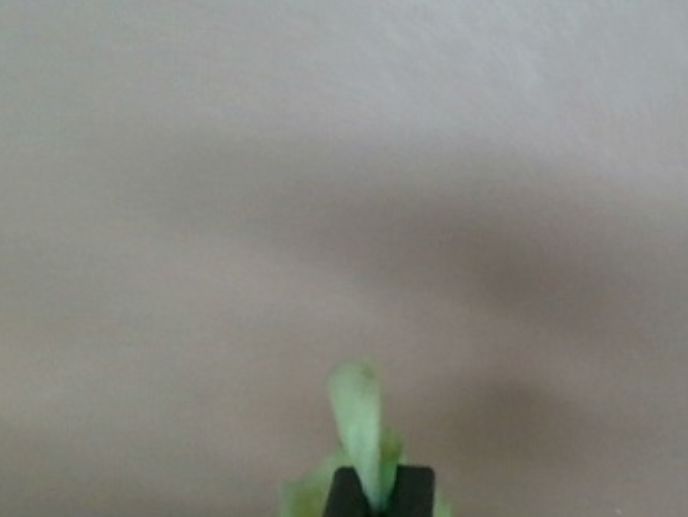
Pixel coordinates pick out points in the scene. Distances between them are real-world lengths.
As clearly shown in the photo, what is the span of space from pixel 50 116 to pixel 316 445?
138mm

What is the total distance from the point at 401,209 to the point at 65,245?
11.3 cm

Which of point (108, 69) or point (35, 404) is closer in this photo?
point (108, 69)

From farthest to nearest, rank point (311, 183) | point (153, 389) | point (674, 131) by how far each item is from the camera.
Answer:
point (153, 389) > point (311, 183) > point (674, 131)

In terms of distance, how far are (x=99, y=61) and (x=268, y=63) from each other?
5.5cm

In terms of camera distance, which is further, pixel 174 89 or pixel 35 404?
pixel 35 404

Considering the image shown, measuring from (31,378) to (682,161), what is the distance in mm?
228

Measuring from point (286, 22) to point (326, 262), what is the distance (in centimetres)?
7.7

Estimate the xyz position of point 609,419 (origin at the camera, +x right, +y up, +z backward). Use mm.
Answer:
(87, -52, -265)

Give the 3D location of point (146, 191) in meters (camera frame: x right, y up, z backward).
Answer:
(-0.063, 0.022, -0.278)

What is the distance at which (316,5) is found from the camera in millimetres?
257

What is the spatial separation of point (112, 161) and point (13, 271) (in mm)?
52

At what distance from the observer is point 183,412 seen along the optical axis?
0.291 metres

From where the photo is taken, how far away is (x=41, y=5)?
27.3 cm

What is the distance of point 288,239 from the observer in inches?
10.73

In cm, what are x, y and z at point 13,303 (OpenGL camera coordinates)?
(-11.0, -1.5, -29.4)

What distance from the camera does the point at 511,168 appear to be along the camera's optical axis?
255mm

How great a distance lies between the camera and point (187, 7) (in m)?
0.264

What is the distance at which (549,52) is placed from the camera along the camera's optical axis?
9.71 inches

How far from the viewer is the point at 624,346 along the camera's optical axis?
260 mm

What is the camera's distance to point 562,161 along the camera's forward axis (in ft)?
0.827

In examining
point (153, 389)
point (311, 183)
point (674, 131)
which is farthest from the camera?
point (153, 389)

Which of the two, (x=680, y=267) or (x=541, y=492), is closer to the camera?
(x=680, y=267)
